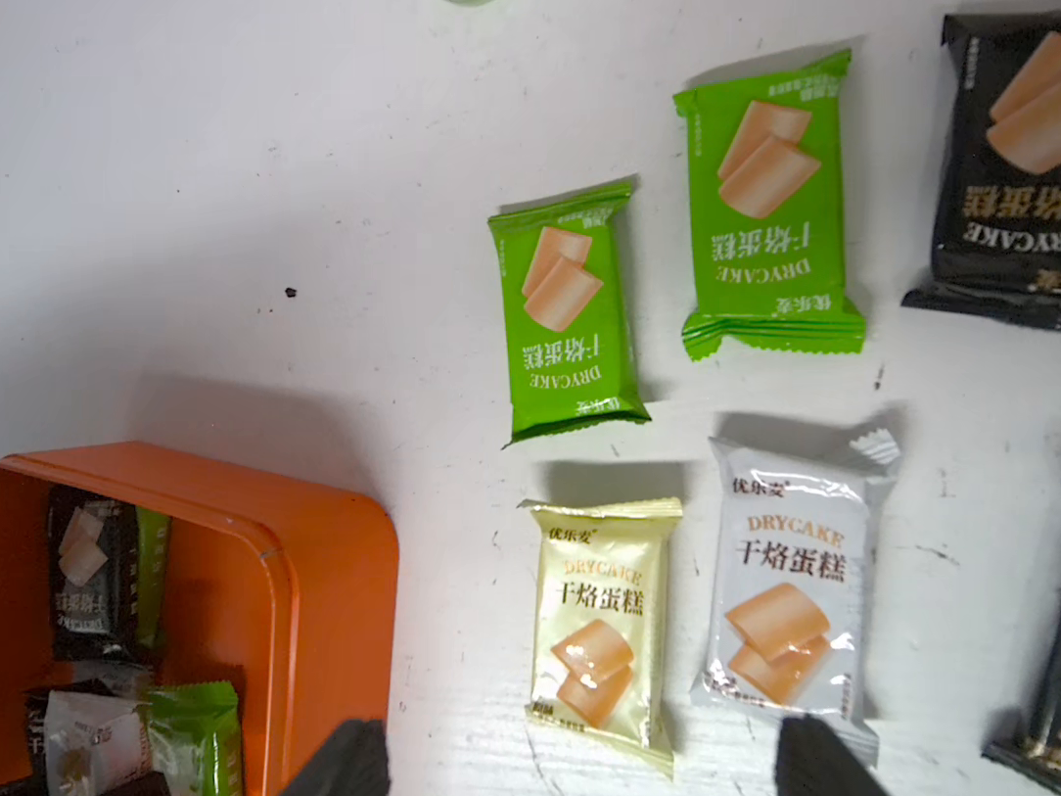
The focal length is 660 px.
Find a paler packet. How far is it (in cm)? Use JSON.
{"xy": [602, 546], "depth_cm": 21.6}
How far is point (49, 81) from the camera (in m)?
0.353
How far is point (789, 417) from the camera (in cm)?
20.7
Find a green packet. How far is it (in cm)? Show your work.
Pixel: (764, 122)
Edge pixels: (691, 210), (843, 202)
Size in the image = sqrt((843 - 691)**2 + (210 - 202)**2) = 152 px
Real size ~ 4.3 cm
Distance from the camera = focal length * real size / size in the image = 660 * 4.3 / 152 = 18.7 cm
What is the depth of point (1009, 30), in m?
0.171
